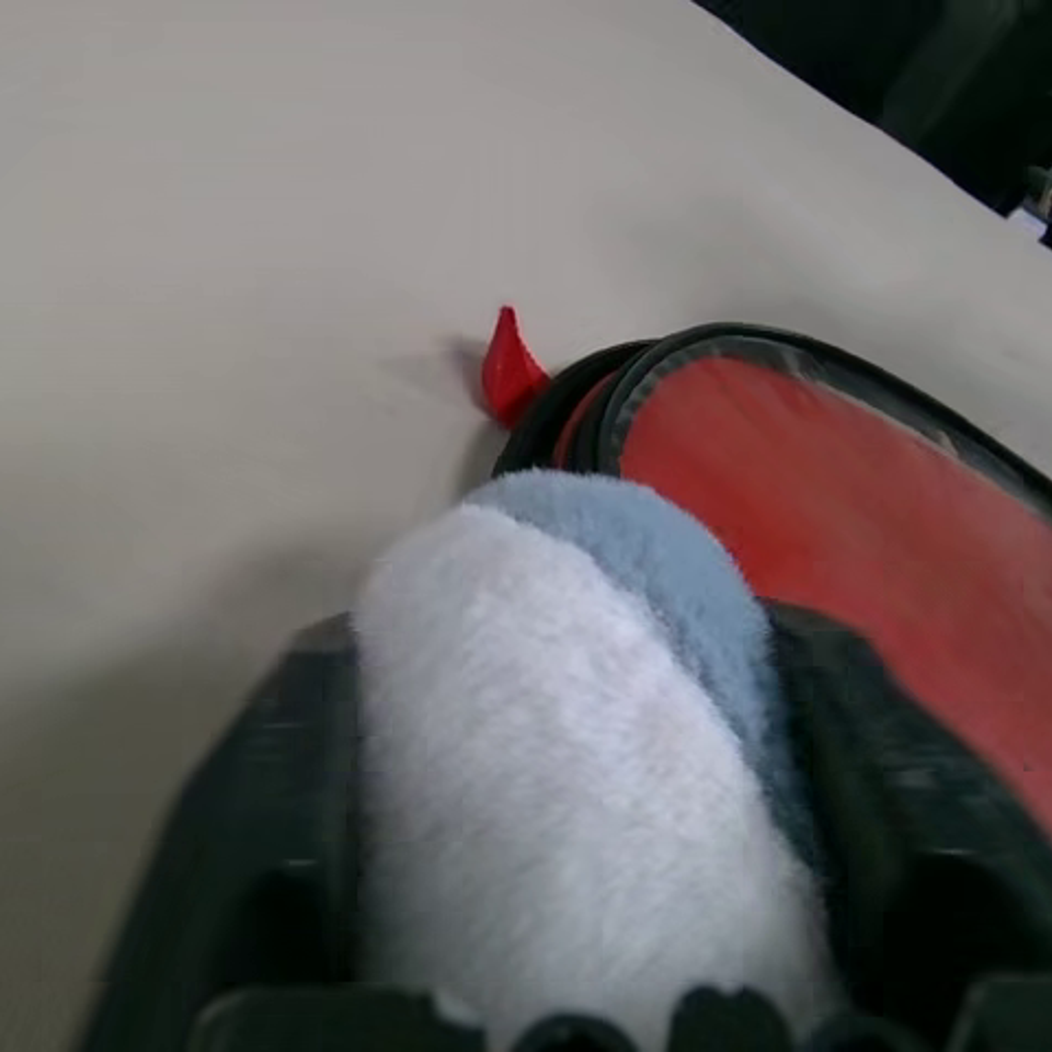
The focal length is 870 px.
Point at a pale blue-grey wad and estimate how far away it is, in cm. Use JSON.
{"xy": [575, 746], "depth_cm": 6.8}
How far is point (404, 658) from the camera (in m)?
0.078
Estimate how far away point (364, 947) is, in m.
0.068
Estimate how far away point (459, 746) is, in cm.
7.1
